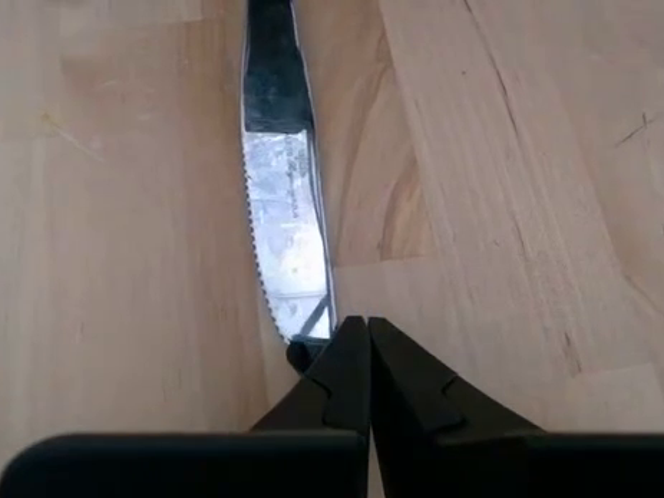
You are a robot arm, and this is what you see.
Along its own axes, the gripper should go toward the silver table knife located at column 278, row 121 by 0.024 m to the left and 0.048 m up.
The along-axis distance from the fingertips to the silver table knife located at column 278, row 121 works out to 0.045 m.
